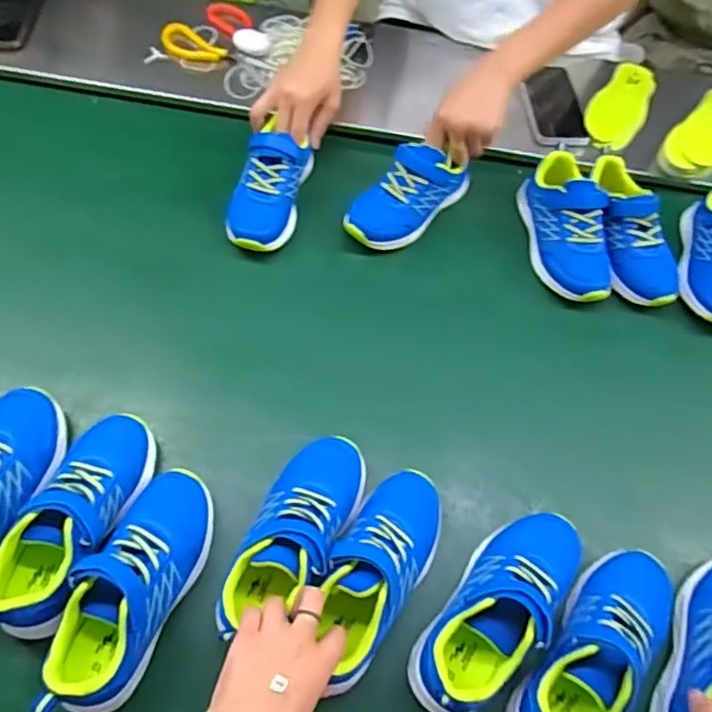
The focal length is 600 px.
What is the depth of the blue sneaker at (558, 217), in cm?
74.2
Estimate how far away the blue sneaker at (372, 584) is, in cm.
53.6
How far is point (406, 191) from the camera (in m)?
0.723
